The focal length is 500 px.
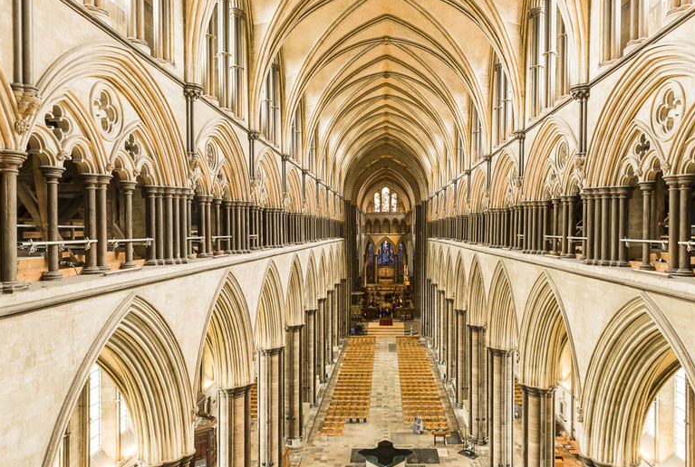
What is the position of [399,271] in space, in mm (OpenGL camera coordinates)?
(5674, -4002, -53138)

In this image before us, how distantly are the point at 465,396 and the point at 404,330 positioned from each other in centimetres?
1764

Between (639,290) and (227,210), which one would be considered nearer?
(639,290)

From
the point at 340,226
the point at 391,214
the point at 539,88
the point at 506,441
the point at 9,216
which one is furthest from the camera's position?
the point at 391,214

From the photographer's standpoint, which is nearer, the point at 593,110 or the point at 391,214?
the point at 593,110

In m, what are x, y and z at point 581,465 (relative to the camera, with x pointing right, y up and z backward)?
(7.71, -7.63, -15.95)

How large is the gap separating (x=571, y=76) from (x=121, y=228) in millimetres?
8435

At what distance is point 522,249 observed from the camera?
1272 centimetres

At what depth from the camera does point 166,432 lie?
8196 millimetres

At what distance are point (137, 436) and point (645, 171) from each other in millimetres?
8699

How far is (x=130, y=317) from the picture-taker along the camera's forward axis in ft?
23.4

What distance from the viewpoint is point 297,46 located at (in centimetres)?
1820

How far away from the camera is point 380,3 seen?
19068mm

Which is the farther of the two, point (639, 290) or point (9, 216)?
point (639, 290)

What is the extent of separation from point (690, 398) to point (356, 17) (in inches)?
649

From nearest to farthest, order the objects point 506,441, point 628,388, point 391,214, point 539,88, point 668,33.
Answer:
point 668,33 < point 628,388 < point 539,88 < point 506,441 < point 391,214

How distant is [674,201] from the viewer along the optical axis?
6071 millimetres

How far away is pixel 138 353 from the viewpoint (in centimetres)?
763

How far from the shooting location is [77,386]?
5839mm

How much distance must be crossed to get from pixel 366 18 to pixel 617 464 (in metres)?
17.4

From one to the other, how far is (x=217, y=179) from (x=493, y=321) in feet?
30.5

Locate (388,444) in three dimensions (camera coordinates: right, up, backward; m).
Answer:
(1.40, -6.99, -16.51)

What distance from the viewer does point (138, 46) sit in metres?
7.60
